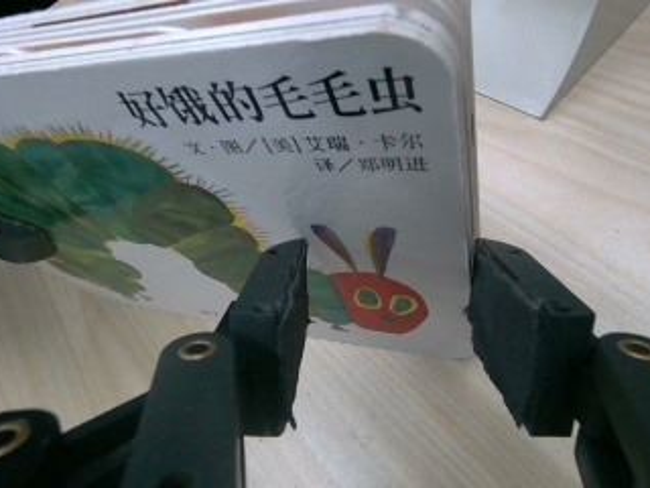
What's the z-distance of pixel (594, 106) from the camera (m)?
That's 0.184 m.
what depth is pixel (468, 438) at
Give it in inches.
Roughly 5.6 in from the viewpoint.
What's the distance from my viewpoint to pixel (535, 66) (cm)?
Roughly 20.3 cm from the viewpoint.
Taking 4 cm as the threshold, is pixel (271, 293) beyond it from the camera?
yes
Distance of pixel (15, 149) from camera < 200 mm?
yes
